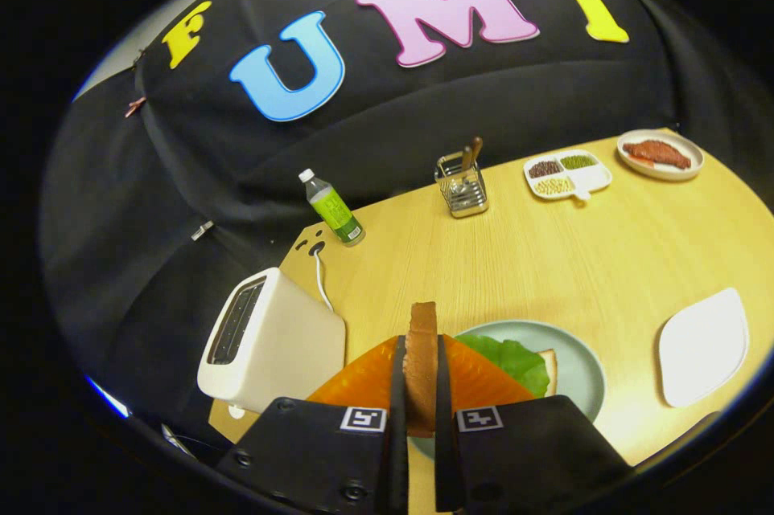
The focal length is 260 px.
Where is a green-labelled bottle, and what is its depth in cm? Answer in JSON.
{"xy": [334, 210], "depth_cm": 52.3}
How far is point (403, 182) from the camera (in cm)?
68.6
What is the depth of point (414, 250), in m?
0.457
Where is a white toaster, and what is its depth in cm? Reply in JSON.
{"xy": [269, 341], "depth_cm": 20.2}
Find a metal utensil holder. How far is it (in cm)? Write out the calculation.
Location: (461, 185)
Edge pixels: (441, 192), (482, 176)
Apparent size = sqrt((482 - 441)^2 + (192 - 176)^2) = 44 px
Real size ≈ 8.0 cm
Distance = focal length * real size / apparent size = 260 * 8.0 / 44 = 47.3 cm
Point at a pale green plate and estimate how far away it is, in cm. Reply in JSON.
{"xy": [579, 370], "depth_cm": 19.0}
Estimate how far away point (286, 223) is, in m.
0.801
